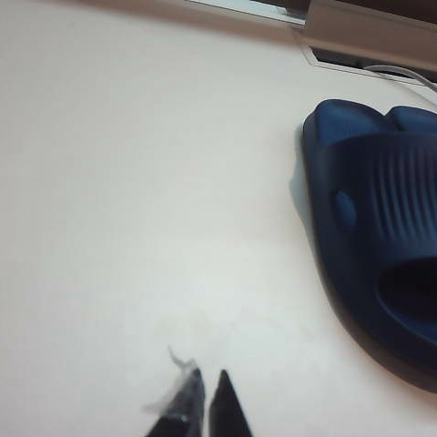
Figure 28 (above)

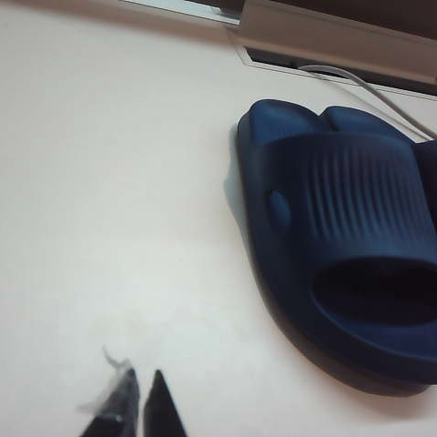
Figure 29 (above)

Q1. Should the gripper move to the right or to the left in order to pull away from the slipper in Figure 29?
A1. left

